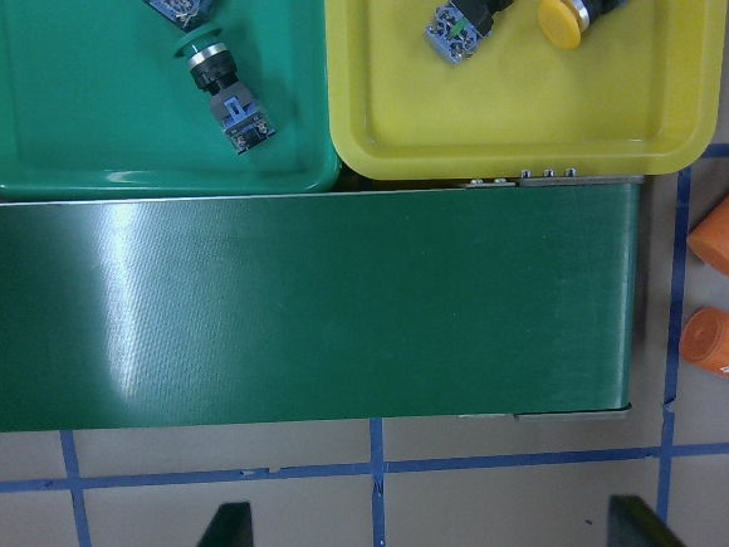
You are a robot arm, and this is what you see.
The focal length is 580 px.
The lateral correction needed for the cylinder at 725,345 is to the right.
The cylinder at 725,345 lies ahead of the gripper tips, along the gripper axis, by 27.0 cm.
